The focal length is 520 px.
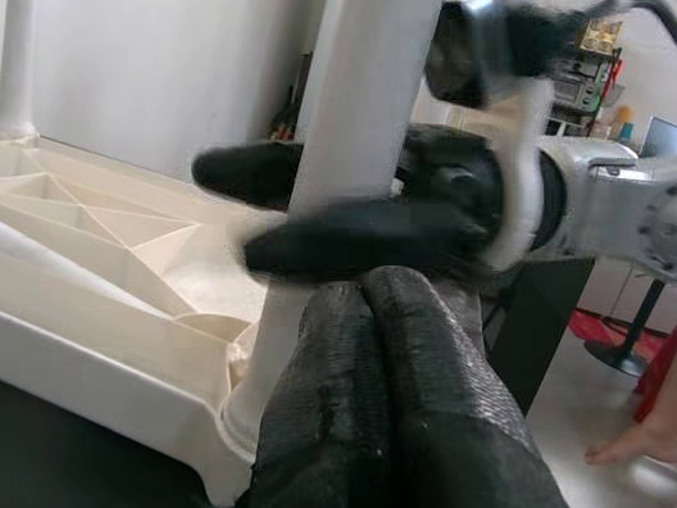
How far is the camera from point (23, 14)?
1.652 ft

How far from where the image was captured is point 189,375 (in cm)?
23.4

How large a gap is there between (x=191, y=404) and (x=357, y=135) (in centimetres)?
13.6

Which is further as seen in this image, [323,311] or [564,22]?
[564,22]

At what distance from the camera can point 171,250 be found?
38.5 centimetres

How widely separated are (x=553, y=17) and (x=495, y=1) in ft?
0.063

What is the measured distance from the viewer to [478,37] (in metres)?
0.171

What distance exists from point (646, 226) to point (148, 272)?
0.265 metres

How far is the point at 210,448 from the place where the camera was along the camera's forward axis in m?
0.224

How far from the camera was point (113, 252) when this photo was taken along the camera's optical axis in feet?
1.020

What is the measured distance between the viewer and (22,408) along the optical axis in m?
0.246

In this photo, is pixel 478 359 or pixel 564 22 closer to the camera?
pixel 478 359

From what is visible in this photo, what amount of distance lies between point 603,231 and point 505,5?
0.128 meters

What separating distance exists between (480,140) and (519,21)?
4.8 centimetres

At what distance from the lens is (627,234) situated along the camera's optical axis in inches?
9.83

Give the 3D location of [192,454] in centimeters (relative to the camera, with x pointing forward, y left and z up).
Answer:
(23.0, 6.4, -8.8)

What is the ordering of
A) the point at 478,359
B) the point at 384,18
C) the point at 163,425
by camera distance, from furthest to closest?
the point at 163,425
the point at 384,18
the point at 478,359

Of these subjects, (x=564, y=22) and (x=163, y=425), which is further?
(x=163, y=425)

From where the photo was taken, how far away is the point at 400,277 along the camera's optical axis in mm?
81

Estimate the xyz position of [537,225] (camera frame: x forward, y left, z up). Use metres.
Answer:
(0.235, -0.090, 0.013)

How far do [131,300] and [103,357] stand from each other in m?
0.029

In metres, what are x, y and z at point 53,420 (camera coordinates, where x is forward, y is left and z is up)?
(0.243, 0.134, -0.078)

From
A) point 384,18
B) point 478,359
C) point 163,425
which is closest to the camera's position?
point 478,359
